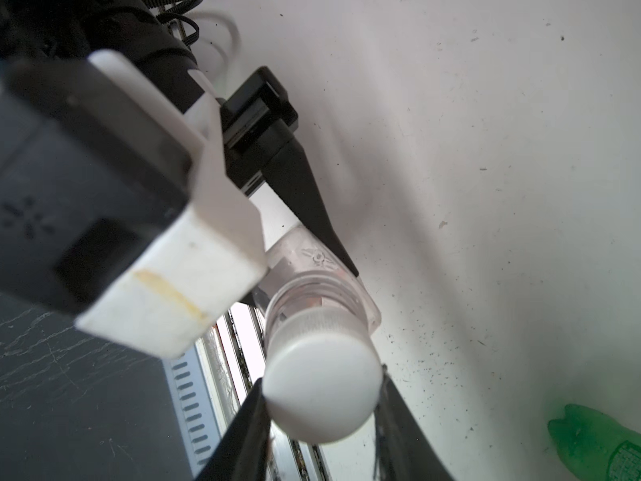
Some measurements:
Quick one: depth of the point at (x=415, y=250)? Round it. Tell me briefly.
=> That's 31 centimeters.
I need to know: is the point at (x=143, y=404) over 60 centimeters from the camera?
=> no
Work out how far the point at (x=605, y=207) is from the camera's viewpoint. Round it. Tell me briefly.
=> Estimated at 31 centimeters.
From this vantage point, how far off is the point at (x=563, y=429)? Round it. Tell me briefly.
=> The point at (x=563, y=429) sits about 28 centimeters away.
Estimate the distance that separates the point at (x=415, y=250) and the point at (x=563, y=429). Round it. Tell me briefly.
=> That's roughly 22 centimeters.
What distance separates the point at (x=468, y=415) from the camera? Round it. Tell me briefly.
=> I'd estimate 30 centimeters.
Camera-to-point at (x=331, y=393) range? Round it. Tell me briefly.
=> Its depth is about 8 centimeters.
Checking: how far is the point at (x=143, y=404) from the point at (x=452, y=94)? Round it. Tell me briefly.
=> Roughly 50 centimeters.
